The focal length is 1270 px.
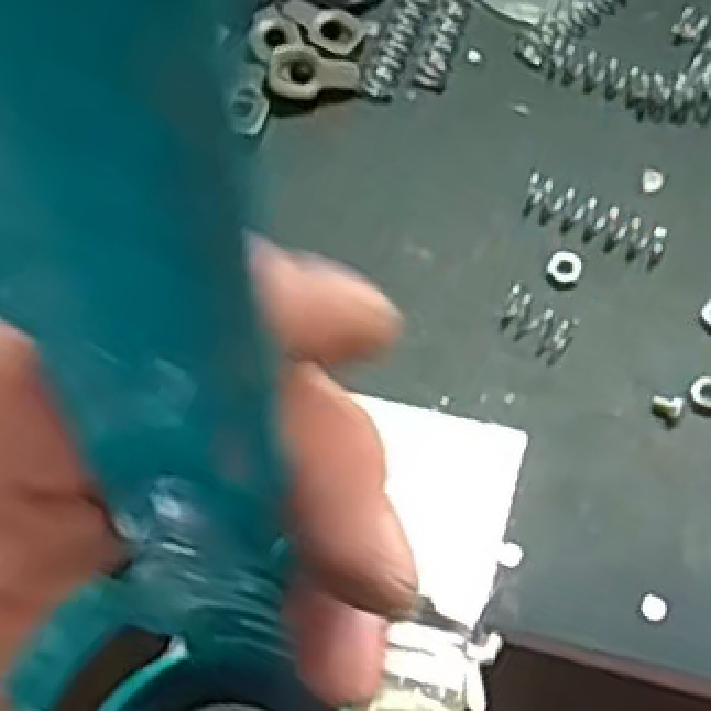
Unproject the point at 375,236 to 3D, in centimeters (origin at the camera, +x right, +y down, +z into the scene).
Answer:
(0.7, -3.8, 40.4)

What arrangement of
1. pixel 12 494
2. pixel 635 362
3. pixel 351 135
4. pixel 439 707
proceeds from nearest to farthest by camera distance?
pixel 12 494, pixel 439 707, pixel 635 362, pixel 351 135

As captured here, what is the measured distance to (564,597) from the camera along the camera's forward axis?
1.152ft

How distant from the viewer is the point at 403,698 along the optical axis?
30.7 cm

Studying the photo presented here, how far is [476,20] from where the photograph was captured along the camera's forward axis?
441mm

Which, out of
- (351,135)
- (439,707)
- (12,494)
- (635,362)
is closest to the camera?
(12,494)

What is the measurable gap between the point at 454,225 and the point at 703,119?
0.309 feet

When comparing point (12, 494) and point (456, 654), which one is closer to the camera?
point (12, 494)

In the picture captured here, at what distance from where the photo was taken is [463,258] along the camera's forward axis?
401 millimetres

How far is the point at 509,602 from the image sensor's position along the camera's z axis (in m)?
0.35

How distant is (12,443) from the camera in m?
0.14

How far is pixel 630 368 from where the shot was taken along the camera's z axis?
380 mm

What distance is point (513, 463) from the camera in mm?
364

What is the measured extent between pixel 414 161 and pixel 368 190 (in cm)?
1.9

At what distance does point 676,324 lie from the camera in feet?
1.27

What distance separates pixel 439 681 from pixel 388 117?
0.646 feet

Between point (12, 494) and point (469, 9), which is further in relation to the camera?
point (469, 9)

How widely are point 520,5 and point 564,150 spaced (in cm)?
6.2

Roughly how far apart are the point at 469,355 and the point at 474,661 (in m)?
0.10

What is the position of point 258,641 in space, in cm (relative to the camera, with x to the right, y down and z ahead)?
(-1.9, 5.7, 25.5)

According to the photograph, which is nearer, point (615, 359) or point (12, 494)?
point (12, 494)

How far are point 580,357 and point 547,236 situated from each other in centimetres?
4.4

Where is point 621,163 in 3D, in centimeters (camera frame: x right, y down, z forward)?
(8.8, -6.4, 41.6)
